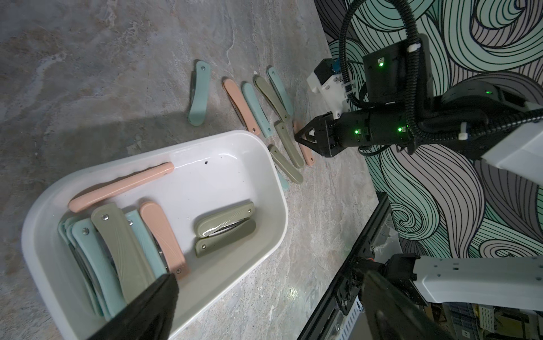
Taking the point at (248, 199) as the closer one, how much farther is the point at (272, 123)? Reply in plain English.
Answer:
How much farther the point at (272, 123) is than the point at (248, 199) from the camera: 6.0 centimetres.
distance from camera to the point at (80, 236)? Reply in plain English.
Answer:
The point at (80, 236) has a depth from the camera of 17.8 centimetres.
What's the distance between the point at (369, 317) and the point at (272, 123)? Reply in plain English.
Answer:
The direct distance between the point at (369, 317) and the point at (272, 123) works out to 33.6 centimetres.
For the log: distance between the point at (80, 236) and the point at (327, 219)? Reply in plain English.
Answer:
The actual distance between the point at (80, 236) and the point at (327, 219) is close to 42.4 centimetres.
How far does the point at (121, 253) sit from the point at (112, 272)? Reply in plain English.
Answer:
The distance of the point at (112, 272) from the point at (121, 253) is about 1.8 centimetres.
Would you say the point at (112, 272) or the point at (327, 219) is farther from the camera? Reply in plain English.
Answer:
For the point at (112, 272) versus the point at (327, 219), the deeper object is the point at (327, 219).
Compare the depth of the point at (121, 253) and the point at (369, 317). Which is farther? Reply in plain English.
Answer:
Comparing the point at (121, 253) with the point at (369, 317), the object at greater depth is the point at (121, 253).
